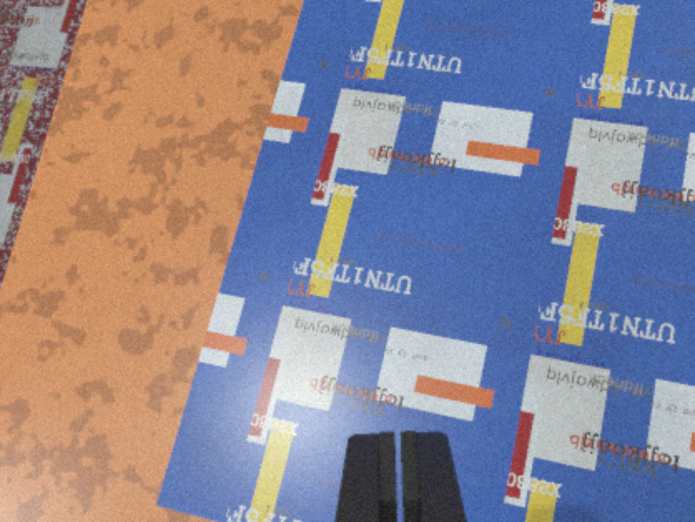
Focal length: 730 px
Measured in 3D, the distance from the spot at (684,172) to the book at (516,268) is 5.0 cm.
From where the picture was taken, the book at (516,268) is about 18.7 cm away.
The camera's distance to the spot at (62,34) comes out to 147.9 cm.
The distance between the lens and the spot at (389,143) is 20.5 cm.
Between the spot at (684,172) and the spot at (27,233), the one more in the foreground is the spot at (684,172).
